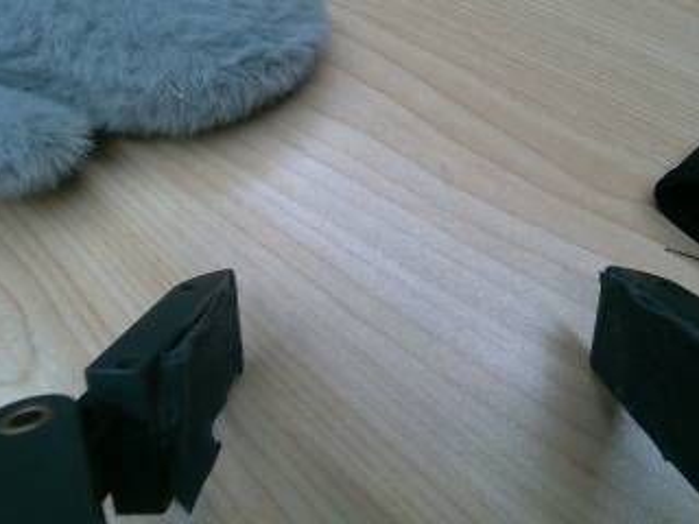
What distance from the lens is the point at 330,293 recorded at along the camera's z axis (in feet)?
0.368

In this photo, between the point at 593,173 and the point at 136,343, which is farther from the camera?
the point at 593,173

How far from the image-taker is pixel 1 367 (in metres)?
0.106

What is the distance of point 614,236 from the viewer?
11.6 centimetres

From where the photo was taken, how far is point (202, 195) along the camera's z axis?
128 millimetres

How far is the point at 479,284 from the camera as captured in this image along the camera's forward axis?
0.111m

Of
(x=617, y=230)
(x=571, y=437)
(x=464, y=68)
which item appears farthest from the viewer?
(x=464, y=68)

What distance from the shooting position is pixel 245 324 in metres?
0.109

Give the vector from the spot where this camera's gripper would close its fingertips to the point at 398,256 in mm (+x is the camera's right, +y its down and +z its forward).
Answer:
(-3, -8, 4)

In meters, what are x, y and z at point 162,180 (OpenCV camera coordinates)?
(-0.050, -0.022, 0.131)

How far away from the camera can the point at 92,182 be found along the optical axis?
132 millimetres

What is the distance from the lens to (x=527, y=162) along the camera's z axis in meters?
0.129

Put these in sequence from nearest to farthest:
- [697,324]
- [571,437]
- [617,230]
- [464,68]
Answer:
1. [697,324]
2. [571,437]
3. [617,230]
4. [464,68]

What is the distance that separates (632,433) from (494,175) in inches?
2.76

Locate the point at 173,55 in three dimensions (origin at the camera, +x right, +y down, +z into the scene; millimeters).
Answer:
(-44, -52, 122)

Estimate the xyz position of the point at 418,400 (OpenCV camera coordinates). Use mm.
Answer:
(15, 29, 99)

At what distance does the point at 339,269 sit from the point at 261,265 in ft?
0.063

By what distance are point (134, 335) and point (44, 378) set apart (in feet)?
0.176

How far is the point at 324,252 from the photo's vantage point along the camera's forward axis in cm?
11.8

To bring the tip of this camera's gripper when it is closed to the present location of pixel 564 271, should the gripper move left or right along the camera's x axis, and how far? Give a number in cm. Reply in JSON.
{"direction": "right", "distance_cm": 3.7}

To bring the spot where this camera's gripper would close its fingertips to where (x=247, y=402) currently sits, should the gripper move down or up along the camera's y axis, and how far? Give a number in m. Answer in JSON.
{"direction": "down", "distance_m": 0.023}

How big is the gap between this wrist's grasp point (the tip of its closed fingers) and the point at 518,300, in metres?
0.025

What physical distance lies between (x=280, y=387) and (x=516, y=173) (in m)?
0.083

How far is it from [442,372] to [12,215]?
0.380 feet

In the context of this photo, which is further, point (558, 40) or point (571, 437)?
point (558, 40)

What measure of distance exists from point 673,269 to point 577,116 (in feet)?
0.174

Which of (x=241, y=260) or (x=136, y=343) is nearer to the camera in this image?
(x=136, y=343)
